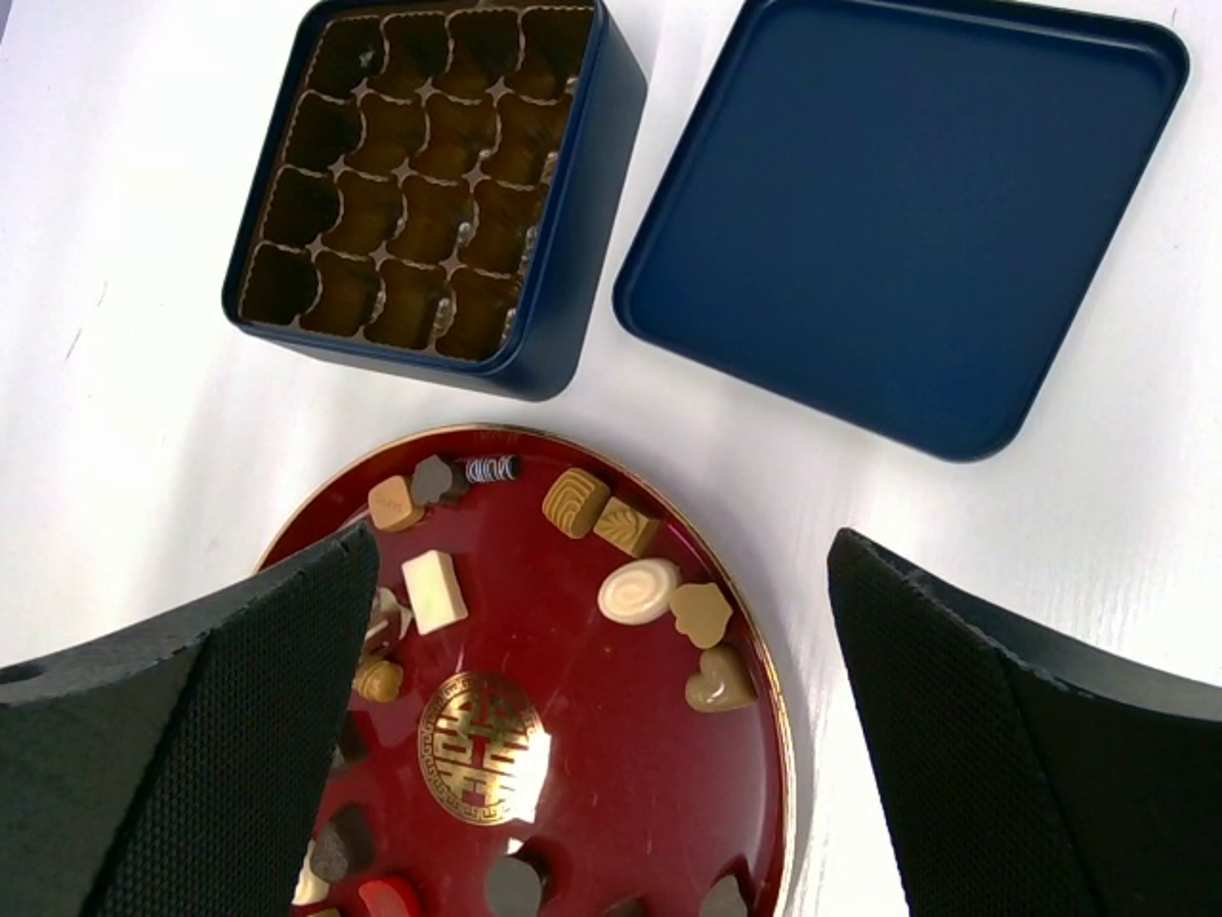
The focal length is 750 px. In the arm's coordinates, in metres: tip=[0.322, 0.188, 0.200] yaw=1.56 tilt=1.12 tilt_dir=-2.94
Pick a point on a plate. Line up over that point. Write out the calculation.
Plate: at (646, 797)
Spot straight below the gripper: (778, 584)
Gap right in the image ≈ -0.059 m
Gap up in the image ≈ -0.090 m
Image right, in the arm's axes = (cos(yaw), sin(yaw)) = (cos(1.56), sin(1.56)) = (0.011, 1.000)
Image up, in the arm's axes = (-sin(yaw), cos(yaw)) = (-1.000, 0.011)
Move = gap right × image right + gap up × image up = -0.059 × (0.011, 1.000) + (-0.090) × (-1.000, 0.011) = (0.089, -0.060) m
Target = tip + move = (0.322, 0.188) + (0.089, -0.060) = (0.411, 0.128) m
Distance to move = √(0.089² + (-0.060)²) = 0.107 m
Lined up before the move (within 0.02 m)? 0.107 ≥ 0.02, so no
